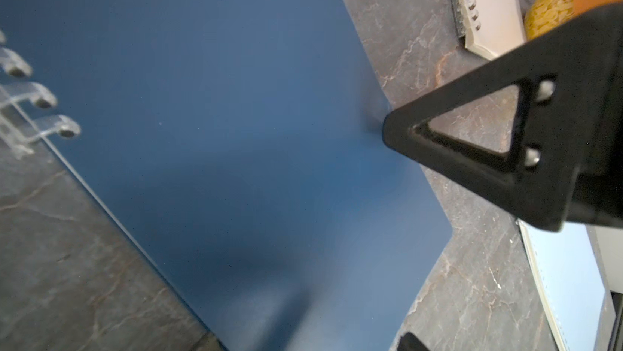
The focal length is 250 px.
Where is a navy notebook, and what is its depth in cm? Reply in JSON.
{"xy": [211, 75], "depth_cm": 10.6}
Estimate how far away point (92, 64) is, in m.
0.086
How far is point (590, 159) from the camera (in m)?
0.082
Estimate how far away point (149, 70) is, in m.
0.094
